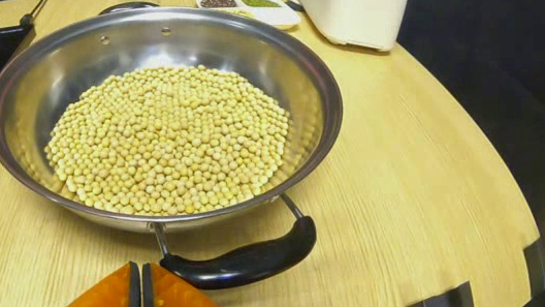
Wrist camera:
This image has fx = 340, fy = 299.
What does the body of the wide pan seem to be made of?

Shiny metal, likely stainless steel

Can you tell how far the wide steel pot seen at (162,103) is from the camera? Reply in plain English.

The distance between the camera and the wide steel pot seen at (162,103) comes out to 0.256 m.

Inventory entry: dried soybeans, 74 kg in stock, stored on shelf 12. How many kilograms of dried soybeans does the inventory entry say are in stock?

The entry says 74 kg of dried soybeans are in stock.

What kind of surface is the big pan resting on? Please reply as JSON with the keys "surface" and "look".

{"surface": "table", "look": "light wood grain"}

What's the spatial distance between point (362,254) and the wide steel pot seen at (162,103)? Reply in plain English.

The direct distance between point (362,254) and the wide steel pot seen at (162,103) works out to 0.203 m.

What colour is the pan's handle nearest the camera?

Black

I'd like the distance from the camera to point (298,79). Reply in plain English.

By my estimate, point (298,79) is 0.259 m from the camera.

